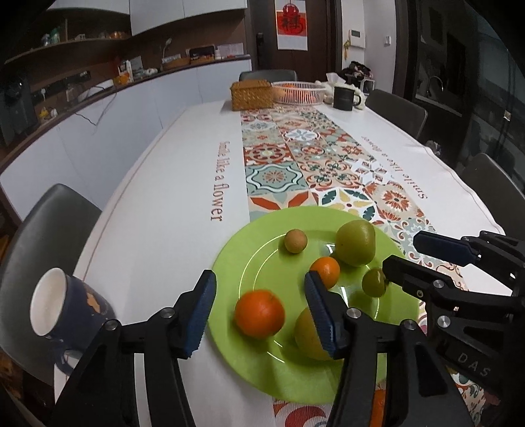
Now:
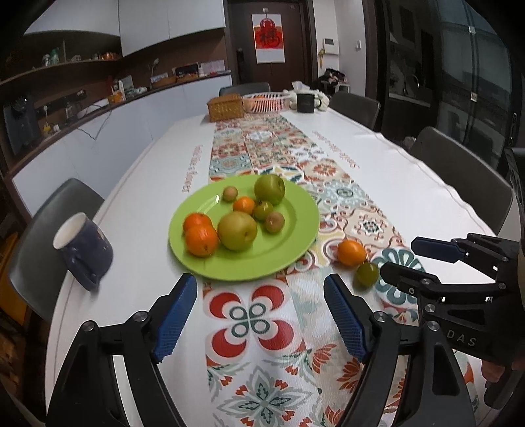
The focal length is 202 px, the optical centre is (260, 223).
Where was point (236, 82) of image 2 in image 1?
[255, 67]
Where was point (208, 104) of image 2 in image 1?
[231, 90]
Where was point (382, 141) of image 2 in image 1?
[434, 159]
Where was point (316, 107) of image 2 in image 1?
[354, 105]
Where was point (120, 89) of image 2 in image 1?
[128, 70]
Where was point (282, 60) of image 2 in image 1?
[305, 48]
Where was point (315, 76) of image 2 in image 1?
[339, 68]
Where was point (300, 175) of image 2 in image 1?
[373, 207]
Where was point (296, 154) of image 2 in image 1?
[357, 172]
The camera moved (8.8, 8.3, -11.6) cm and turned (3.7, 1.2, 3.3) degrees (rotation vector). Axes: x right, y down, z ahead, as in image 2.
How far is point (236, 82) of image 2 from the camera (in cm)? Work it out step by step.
Match in image 1: (255, 67)
Lens distortion: too large to triangulate
Depth ≈ 177.0 cm
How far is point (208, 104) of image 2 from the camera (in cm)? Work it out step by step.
Match in image 1: (231, 90)
Lens distortion: too large to triangulate
Depth ≈ 77.5 cm
